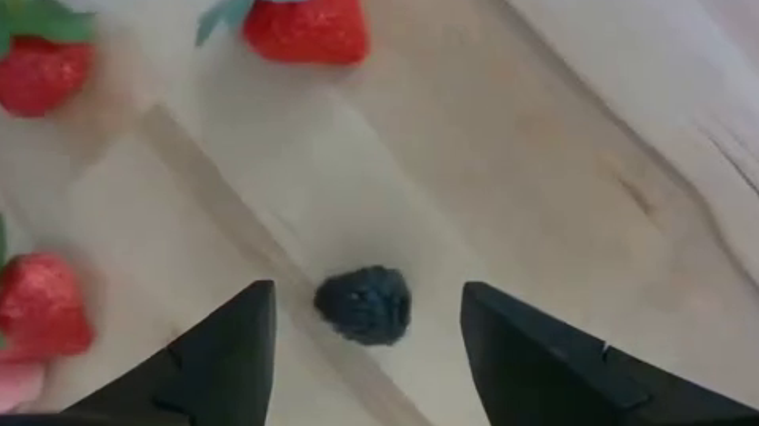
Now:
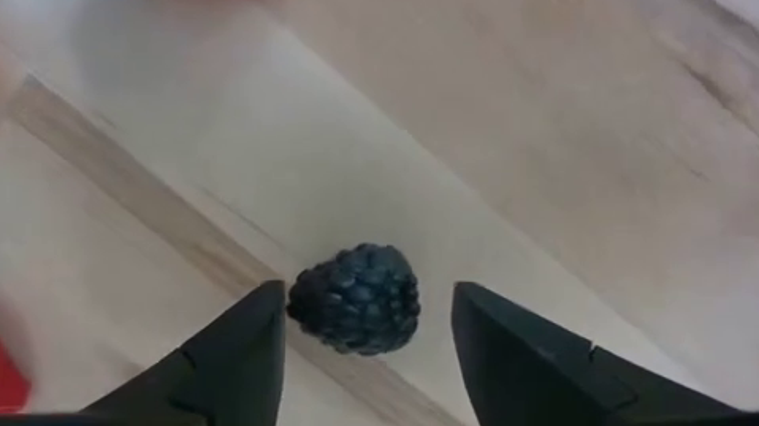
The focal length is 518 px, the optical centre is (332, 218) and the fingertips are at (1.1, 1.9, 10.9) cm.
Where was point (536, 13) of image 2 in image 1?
[524, 126]
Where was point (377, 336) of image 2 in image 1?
[379, 328]
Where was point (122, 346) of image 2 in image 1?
[174, 313]
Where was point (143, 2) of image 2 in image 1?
[258, 72]
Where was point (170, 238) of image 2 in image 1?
[234, 238]
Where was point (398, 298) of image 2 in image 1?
[398, 306]
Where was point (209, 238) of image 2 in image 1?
[264, 242]
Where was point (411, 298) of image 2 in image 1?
[406, 309]
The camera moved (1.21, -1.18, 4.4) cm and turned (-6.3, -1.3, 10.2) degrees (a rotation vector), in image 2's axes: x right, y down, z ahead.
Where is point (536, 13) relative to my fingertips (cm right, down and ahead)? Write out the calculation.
In image 1: (524, 126)
Lens distortion: small
Without the rotation = (524, 126) rotated by (6.3, 1.3, -10.2) degrees = (518, 30)
Disparity in x = 518 − 536 = -18 px
Pixels from centre = 518 − 332 = 186 px
Depth = (focal length × move right − pixels from centre × move ahead) / disparity = (518 × 1.21 − 186 × 4.4) / (-18) = (626.78 − 818.4) / (-18) = -191.62 / (-18) = 10.6 cm
Right of the camera = (x − centre x) × depth / focal length = (536 − 332) × 10.6 / 518 = 4.2 cm
Down from the camera = (y − centre y) × depth / focal length = (13 − 218) × 10.6 / 518 = -4.2 cm
From the fingertips = (right, down, depth) − fingertips = (4.2, -4.2, 10.6) − (1.1, 1.9, 10.9) = (3.1, -6.1, -0.3) cm
Would the fingertips close on that exact spot? no
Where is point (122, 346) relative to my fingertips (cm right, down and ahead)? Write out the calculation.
In image 1: (174, 313)
Lens distortion: small
Without the rotation = (174, 313) rotated by (6.3, 1.3, -10.2) degrees = (203, 280)
Disparity in x = 203 − 122 = 81 px
Pixels from centre = 203 − 332 = -129 px
Depth = (focal length × move right − pixels from centre × move ahead) / disparity = (518 × 1.21 − (-129) × 4.4) / 81 = (626.78 − (-567.6)) / 81 = 1194.38 / 81 = 14.7 cm
Right of the camera = (x − centre x) × depth / focal length = (122 − 332) × 14.7 / 518 = -6.0 cm
Down from the camera = (y − centre y) × depth / focal length = (346 − 218) × 14.7 / 518 = 3.6 cm
From the fingertips = (right, down, depth) − fingertips = (-6.0, 3.6, 14.7) − (1.1, 1.9, 10.9) = (-7.1, 1.7, 3.8) cm
Would the fingertips close on that exact spot? no
